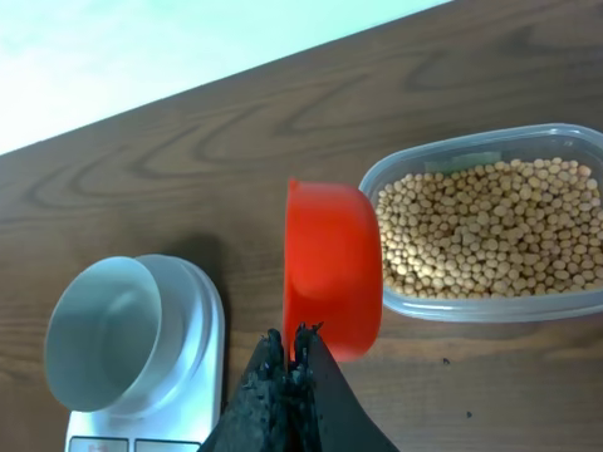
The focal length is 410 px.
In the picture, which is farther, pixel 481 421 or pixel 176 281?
pixel 176 281

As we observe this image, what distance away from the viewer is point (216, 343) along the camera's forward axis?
0.34 m

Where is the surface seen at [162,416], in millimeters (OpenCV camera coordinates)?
(-114, 157, 329)

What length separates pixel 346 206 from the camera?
123 mm

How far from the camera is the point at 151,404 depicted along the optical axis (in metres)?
0.32

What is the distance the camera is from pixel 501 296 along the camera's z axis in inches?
9.88

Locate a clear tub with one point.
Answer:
(509,308)

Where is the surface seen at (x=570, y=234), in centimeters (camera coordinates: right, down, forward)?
(16.5, 0.5, 25.8)

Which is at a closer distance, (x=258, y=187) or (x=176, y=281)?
(x=176, y=281)

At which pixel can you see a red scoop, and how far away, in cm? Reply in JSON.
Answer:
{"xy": [329, 263], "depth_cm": 11.2}

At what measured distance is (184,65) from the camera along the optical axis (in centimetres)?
47.9

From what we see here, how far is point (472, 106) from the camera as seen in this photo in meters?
0.37

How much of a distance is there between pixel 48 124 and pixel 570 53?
628 millimetres

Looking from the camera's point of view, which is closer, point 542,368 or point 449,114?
point 542,368

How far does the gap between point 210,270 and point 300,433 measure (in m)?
0.34

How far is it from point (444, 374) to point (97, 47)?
0.48 metres

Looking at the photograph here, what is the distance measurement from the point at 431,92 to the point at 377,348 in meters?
0.24

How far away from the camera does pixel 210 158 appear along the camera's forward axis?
45.7cm

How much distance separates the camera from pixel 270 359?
0.264 ft
